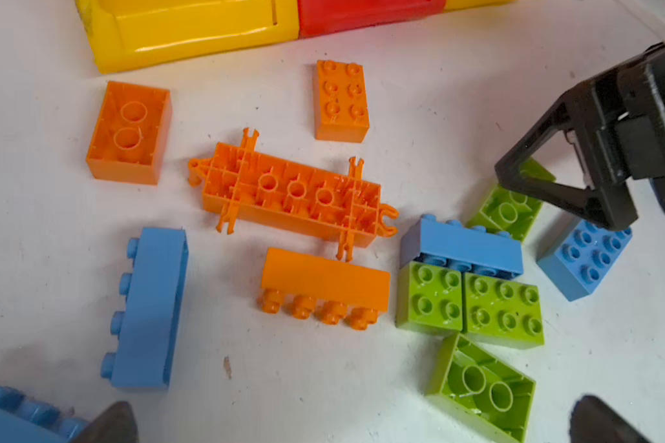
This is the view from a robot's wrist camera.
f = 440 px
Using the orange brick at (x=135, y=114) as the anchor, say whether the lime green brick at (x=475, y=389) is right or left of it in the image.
Right.

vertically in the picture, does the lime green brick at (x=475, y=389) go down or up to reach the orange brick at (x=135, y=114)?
Up.

